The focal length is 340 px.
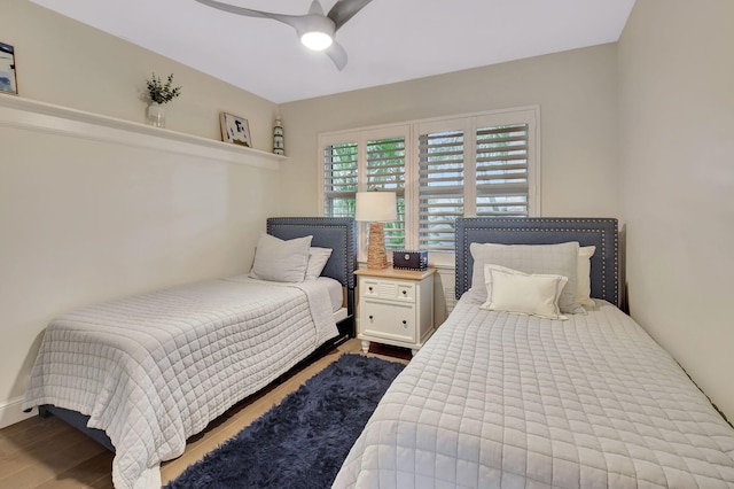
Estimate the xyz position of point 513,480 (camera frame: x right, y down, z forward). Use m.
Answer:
(0.35, 0.57, 0.83)

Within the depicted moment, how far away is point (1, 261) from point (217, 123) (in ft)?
6.23

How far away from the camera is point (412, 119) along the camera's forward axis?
3172 mm

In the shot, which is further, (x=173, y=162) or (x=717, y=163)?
(x=173, y=162)

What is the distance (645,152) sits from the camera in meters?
1.93

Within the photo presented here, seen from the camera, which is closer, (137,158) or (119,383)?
(119,383)

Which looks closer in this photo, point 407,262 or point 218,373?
point 218,373

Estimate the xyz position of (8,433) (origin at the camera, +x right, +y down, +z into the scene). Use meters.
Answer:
(-2.03, 1.07, 1.93)

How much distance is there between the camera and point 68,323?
1.92 metres

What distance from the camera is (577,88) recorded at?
263 cm

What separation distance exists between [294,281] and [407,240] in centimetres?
111

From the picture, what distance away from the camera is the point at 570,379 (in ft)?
4.00

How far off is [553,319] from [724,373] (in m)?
0.79

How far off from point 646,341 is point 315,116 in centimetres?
333

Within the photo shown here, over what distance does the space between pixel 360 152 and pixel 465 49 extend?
1264 mm

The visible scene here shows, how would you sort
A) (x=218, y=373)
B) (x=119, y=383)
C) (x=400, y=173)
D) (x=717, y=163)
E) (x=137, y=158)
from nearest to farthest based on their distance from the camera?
1. (x=717, y=163)
2. (x=119, y=383)
3. (x=218, y=373)
4. (x=137, y=158)
5. (x=400, y=173)

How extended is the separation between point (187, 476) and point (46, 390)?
1022 mm

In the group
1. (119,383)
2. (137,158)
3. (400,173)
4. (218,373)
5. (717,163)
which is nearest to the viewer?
(717,163)

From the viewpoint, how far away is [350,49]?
2639 millimetres

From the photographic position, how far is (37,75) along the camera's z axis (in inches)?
82.3

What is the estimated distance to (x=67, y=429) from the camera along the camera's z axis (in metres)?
1.96

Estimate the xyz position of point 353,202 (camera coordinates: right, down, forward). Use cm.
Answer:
(-14, -43, 354)

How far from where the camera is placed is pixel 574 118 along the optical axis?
2646mm
